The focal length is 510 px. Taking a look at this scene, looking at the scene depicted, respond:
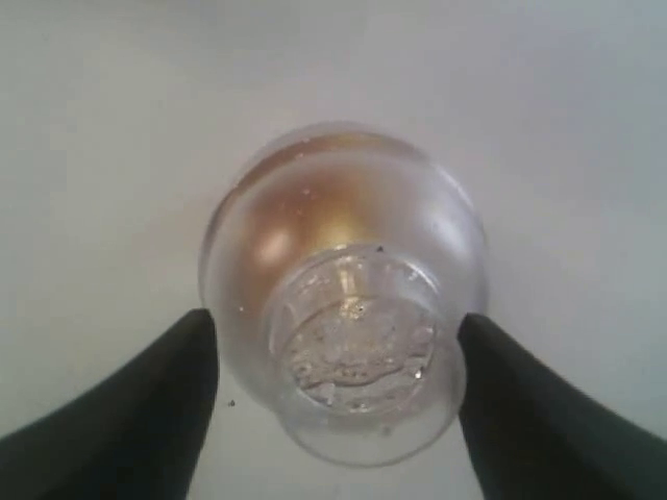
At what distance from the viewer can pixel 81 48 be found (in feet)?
0.916

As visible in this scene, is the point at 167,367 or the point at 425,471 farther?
the point at 425,471

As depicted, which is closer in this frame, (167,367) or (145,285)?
(167,367)

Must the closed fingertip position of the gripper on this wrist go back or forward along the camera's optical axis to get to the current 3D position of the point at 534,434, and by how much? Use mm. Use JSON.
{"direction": "back", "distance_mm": 41}

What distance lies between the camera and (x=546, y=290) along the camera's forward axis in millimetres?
344

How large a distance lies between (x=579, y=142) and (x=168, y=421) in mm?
329

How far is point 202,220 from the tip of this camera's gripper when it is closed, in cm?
19.7

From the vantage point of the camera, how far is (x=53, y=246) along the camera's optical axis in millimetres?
283

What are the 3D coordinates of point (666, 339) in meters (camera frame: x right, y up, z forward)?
(0.235, -0.080, 0.366)

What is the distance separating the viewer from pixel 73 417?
0.074m

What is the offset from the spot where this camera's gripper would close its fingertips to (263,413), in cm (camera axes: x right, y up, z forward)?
(-4.3, -7.8, 18.9)

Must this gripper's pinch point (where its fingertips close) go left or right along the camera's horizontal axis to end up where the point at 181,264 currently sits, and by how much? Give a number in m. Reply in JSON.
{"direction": "left", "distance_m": 0.088}

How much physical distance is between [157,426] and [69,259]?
0.766 feet

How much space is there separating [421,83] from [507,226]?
0.107 meters

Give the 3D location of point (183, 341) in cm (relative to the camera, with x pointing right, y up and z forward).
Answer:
(-2.8, -2.2, 9.9)

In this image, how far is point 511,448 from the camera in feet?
0.291

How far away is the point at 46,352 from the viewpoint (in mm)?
286

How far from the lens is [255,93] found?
0.299m

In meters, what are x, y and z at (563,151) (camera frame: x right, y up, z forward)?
(0.151, 0.049, 0.340)

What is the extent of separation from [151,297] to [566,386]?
9.97 inches

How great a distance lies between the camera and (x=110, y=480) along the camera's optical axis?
0.066 metres

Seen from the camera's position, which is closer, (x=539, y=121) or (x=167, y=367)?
(x=167, y=367)

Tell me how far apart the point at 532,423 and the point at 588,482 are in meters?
0.017

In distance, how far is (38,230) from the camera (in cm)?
28.1

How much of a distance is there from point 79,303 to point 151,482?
235 millimetres
